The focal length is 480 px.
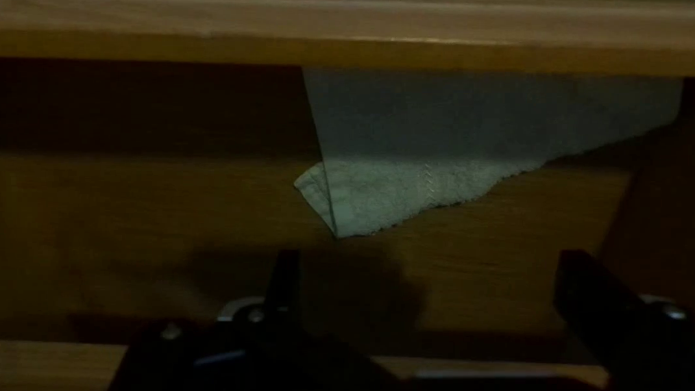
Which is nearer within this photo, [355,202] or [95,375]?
[95,375]

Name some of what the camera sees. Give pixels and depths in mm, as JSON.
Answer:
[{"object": "towel", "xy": [437, 143], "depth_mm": 329}]

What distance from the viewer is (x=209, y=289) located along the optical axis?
425 mm

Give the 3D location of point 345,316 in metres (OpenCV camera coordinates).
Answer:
(-0.002, 0.112, 0.438)

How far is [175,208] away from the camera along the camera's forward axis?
38.0 cm

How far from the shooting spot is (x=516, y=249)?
1.277ft

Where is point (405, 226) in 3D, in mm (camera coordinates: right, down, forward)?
(47, 25, 382)

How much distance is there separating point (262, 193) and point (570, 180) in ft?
0.755

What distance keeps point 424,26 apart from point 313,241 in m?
0.251

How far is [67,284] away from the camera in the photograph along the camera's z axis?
0.425 m

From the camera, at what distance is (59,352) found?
251 mm

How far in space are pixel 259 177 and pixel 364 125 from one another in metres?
0.093

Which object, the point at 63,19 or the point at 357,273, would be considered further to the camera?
the point at 357,273

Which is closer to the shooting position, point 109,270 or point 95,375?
point 95,375

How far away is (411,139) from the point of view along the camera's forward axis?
329mm

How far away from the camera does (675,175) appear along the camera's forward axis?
0.987ft

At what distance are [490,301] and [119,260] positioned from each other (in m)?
0.327

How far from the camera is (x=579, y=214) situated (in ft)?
1.204
